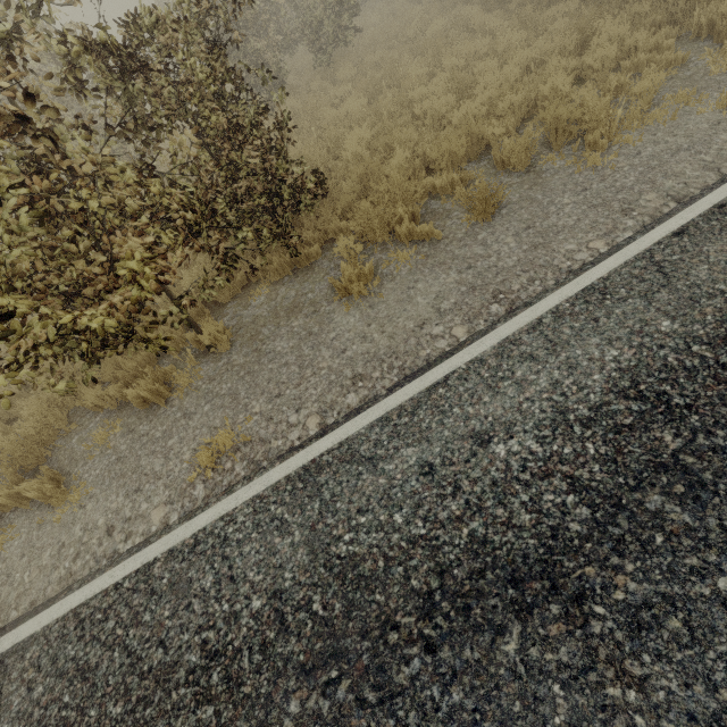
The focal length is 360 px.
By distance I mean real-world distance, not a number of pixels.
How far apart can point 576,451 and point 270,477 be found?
2800 millimetres

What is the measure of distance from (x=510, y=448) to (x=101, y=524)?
4.59 m

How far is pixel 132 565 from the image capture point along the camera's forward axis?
3.62 meters

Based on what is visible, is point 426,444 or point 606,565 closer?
point 606,565

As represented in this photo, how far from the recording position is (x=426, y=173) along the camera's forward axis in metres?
7.00

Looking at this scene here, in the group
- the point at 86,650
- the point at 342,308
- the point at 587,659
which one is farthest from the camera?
the point at 342,308

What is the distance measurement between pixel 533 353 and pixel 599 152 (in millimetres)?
3663

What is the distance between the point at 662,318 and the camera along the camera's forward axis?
11.0ft

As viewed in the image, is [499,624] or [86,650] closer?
[499,624]

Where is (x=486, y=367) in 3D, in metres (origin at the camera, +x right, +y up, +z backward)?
(1.24, -0.04, -3.66)

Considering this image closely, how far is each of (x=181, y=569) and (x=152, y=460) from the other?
166 cm

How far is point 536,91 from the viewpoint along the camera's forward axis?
6.49 meters

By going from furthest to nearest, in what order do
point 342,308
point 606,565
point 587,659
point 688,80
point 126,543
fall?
1. point 688,80
2. point 342,308
3. point 126,543
4. point 606,565
5. point 587,659

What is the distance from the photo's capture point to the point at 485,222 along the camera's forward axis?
528 cm

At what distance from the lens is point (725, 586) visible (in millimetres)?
2162

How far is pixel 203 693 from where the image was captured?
2711mm

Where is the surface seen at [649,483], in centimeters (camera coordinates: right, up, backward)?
(204, -86, -260)

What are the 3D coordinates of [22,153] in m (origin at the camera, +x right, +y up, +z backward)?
(-2.75, 1.69, -2.93)

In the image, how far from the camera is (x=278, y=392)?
4.58m

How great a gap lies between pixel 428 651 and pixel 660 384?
2721 millimetres

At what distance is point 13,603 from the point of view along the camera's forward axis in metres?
3.93

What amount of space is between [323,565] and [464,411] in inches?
71.3

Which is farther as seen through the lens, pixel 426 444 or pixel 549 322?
pixel 549 322
